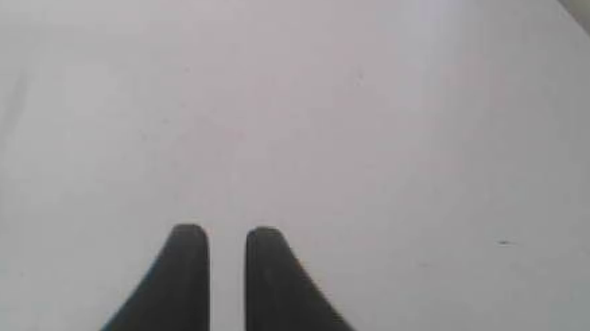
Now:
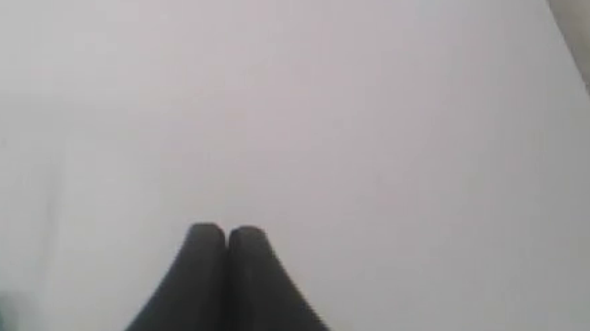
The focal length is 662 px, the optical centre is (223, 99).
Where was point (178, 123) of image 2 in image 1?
[157, 34]
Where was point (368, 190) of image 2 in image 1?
[354, 72]
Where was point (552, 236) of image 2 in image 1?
[551, 98]
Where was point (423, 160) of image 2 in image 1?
[409, 52]
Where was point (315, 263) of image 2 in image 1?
[300, 124]
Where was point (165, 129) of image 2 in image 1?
[143, 39]
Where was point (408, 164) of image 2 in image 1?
[394, 55]
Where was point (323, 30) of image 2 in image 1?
out of view
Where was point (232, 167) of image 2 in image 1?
[212, 61]
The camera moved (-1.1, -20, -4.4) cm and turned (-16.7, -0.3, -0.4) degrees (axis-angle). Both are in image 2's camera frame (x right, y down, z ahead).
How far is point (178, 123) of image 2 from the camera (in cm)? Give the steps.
Match in image 1: (157, 34)
Lens distortion: small
With the camera's turn undone = (157, 34) rotated by (16.7, 0.3, 0.4) degrees = (157, -173)
Parallax in y = -173 − 123 = -296 px
Pixels from centre = -173 − 99 = -272 px
Depth = (focal length × move down − pixels from centre × move ahead) / parallax = (662 × (-20) − (-272) × (-4.4)) / (-296) = (-13240 − 1196.8) / (-296) = -14436.8 / (-296) = 48.8 cm
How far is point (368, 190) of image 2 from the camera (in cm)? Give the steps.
Match in image 1: (354, 72)
Lens distortion: small
With the camera's turn undone = (354, 72) rotated by (16.7, 0.3, 0.4) degrees = (366, -129)
Parallax in y = -129 − 190 = -319 px
Pixels from centre = -129 − 99 = -228 px
Depth = (focal length × move down − pixels from centre × move ahead) / parallax = (662 × (-20) − (-228) × (-4.4)) / (-319) = (-13240 − 1003.2) / (-319) = -14243.2 / (-319) = 44.6 cm
